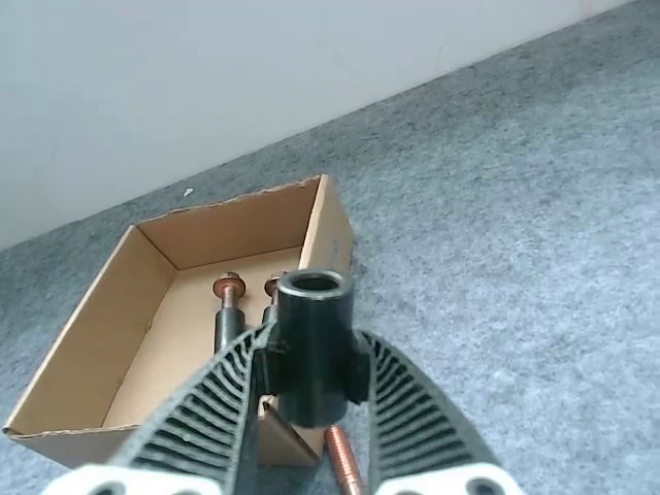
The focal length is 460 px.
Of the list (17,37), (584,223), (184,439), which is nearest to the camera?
(184,439)

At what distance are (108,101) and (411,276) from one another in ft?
1.093

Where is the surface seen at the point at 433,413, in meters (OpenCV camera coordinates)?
(0.018, 0.032, 0.091)

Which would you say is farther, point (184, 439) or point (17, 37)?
point (17, 37)

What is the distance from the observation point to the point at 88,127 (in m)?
0.441

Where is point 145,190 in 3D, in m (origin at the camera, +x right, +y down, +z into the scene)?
(-0.206, -0.061, 0.490)

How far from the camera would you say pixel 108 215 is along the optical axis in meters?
0.487

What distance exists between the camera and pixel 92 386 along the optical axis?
0.902 feet

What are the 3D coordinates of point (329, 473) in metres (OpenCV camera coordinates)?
(-0.005, 0.101, 0.208)

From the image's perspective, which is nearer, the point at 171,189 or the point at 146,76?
the point at 146,76

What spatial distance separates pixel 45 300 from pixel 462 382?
37.2 cm

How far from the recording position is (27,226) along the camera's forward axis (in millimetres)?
509

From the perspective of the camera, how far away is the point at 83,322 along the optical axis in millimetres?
279

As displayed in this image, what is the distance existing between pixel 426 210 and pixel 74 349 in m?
0.230

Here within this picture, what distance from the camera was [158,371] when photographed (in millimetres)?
290

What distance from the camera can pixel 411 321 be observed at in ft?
0.817

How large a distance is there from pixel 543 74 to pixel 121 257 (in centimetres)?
34.8

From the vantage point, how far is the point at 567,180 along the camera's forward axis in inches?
11.05

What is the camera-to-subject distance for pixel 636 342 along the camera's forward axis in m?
0.199

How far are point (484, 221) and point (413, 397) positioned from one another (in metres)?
0.206

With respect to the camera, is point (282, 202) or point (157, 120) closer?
point (282, 202)

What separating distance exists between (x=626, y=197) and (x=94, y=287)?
31.7cm

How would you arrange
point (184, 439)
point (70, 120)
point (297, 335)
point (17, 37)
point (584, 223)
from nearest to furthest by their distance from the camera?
point (184, 439) < point (297, 335) < point (584, 223) < point (17, 37) < point (70, 120)
